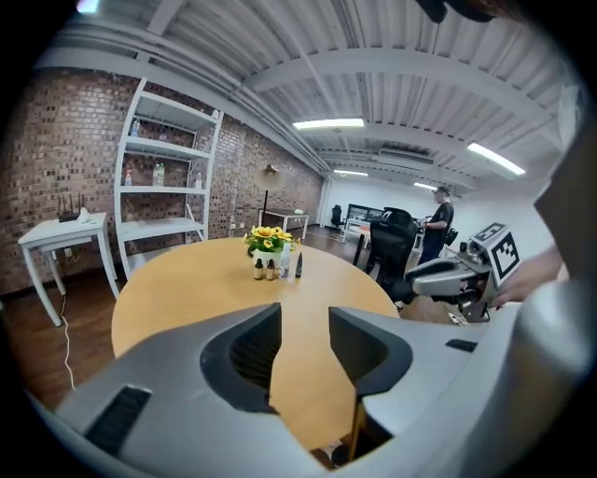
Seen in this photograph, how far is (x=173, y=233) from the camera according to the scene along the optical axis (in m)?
1.635

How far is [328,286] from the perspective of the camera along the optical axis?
1.779 ft

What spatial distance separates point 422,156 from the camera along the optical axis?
8.621ft

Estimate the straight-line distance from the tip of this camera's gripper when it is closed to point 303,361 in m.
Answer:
0.241

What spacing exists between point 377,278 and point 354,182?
4838mm

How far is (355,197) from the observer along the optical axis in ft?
17.029

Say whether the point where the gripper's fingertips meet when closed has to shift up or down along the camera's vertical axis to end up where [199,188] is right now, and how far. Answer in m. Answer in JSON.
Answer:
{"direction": "up", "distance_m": 0.613}

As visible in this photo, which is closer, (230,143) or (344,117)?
(344,117)

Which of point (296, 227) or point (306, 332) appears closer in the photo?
point (306, 332)

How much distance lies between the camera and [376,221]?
3.940ft

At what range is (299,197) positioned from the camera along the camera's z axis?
4.743 m

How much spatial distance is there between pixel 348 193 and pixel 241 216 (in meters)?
4.152

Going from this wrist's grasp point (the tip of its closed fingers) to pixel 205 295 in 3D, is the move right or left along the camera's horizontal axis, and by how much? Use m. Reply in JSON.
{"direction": "left", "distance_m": 0.294}

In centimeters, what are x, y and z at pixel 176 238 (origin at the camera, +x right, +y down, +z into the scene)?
(-184.2, 5.5, 168.6)

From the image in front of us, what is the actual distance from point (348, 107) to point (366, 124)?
55.1 cm

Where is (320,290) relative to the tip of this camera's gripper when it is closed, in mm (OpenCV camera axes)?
(62, 156, 393)

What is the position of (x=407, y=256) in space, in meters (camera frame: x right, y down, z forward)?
(0.807, 0.164, 0.929)

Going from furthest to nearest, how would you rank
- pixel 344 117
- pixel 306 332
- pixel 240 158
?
pixel 240 158, pixel 344 117, pixel 306 332

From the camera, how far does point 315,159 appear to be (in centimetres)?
435.9

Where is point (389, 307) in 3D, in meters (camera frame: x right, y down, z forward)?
(0.321, 0.267, 0.435)

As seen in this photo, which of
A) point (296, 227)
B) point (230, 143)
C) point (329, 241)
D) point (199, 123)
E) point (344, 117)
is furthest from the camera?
point (296, 227)

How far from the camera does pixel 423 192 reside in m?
4.176

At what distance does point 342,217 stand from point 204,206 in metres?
4.950

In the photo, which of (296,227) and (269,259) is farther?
(296,227)

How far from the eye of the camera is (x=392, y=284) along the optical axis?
104.8 centimetres

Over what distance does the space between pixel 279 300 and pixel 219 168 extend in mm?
2487

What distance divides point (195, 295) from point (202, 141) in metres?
2.373
